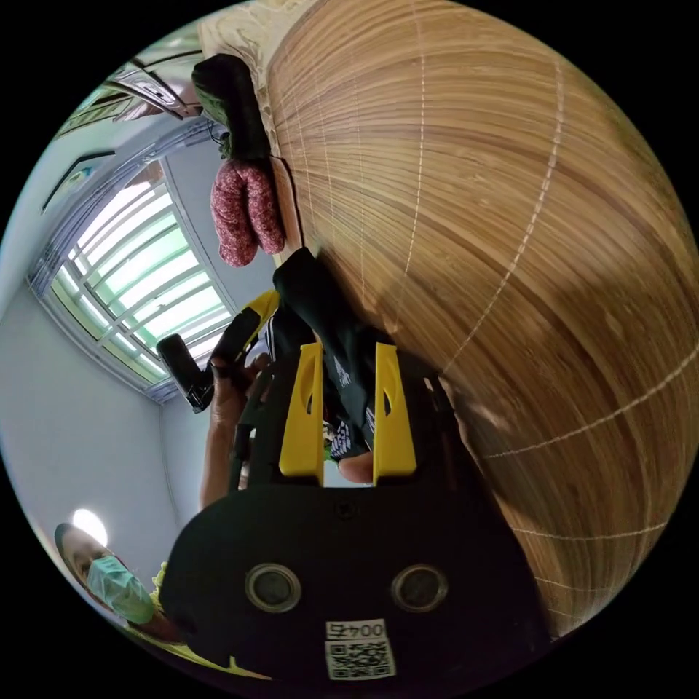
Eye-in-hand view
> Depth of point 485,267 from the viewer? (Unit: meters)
0.061 meters.
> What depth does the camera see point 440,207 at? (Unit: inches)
2.6 inches.
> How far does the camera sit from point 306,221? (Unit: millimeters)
247 millimeters.
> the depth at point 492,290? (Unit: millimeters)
63 millimeters.
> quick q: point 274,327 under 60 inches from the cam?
Yep.
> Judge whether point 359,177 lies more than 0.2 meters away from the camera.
Nope.
